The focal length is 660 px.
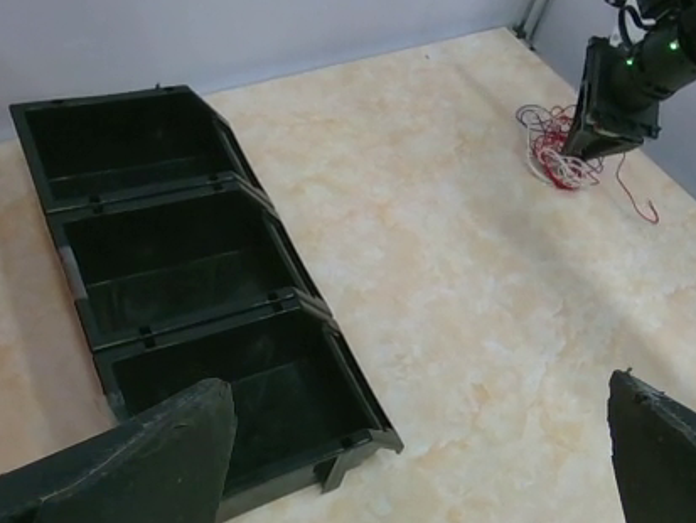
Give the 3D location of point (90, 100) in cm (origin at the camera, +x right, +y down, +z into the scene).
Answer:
(-20.9, -13.1, 57.0)

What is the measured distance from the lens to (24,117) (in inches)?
21.37

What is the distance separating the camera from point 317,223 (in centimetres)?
63.6

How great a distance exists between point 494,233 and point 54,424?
43.2 centimetres

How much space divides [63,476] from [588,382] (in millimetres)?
553

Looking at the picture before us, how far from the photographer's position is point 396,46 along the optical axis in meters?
0.86

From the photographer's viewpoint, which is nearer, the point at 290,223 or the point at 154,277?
the point at 154,277

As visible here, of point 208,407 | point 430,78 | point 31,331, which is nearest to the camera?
point 208,407

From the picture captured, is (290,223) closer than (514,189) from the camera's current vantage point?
Yes

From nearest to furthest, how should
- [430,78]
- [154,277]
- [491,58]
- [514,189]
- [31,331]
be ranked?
[31,331] → [154,277] → [514,189] → [430,78] → [491,58]

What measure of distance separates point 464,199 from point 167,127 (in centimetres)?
29.9

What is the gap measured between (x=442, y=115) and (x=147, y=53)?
324 mm

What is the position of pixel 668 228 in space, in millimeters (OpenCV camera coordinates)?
(370, -39, 732)

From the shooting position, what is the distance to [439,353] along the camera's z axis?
0.57 meters

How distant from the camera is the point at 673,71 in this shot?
1.822 feet

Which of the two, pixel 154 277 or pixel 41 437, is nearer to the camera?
pixel 41 437

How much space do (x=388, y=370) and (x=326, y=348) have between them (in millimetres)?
70

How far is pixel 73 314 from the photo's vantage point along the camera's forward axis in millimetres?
529

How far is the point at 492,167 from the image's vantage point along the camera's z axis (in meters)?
0.74

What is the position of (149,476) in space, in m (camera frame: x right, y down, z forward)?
(-0.031, 0.034, 0.105)

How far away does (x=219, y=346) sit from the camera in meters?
0.47

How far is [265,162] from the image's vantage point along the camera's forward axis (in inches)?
26.58

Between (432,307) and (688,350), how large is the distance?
0.872ft
